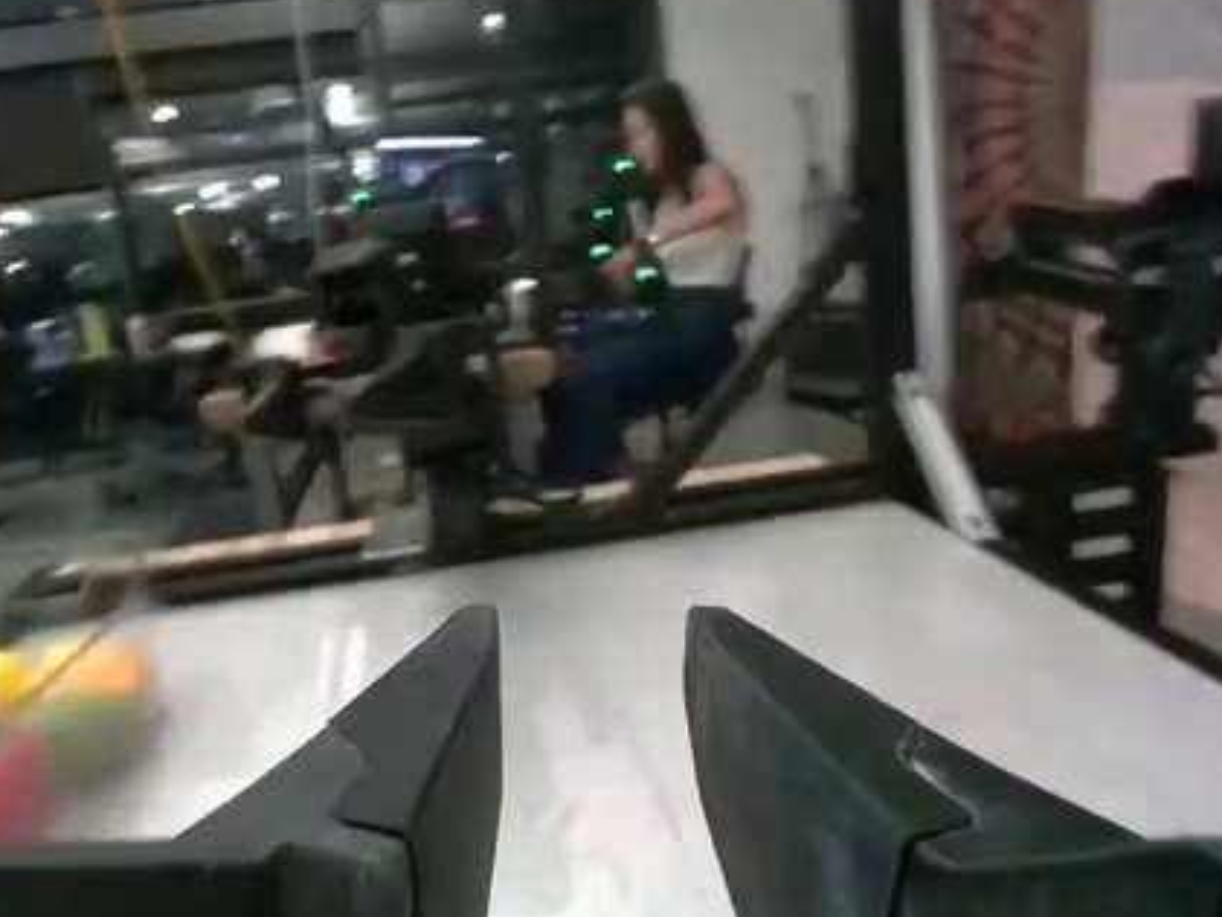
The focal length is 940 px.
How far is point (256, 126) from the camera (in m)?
4.793
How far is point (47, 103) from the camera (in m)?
4.518
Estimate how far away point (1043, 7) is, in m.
2.906
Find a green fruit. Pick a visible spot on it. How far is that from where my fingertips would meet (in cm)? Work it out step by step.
Where the fingertips would meet: pixel (592, 654), depth ≈ 11.0 cm
Green fruit: pixel (85, 726), depth ≈ 52.0 cm
Ahead = object depth - fingertip depth = 52.0 - 11.0 = 41.0 cm
Right of the fingertips ≈ -24.4 cm
Down from the fingertips ≈ 11.3 cm
Distance = √(ahead² + right² + down²) = √(41.0² + (-24.4)² + 11.3²) = 49.0 cm
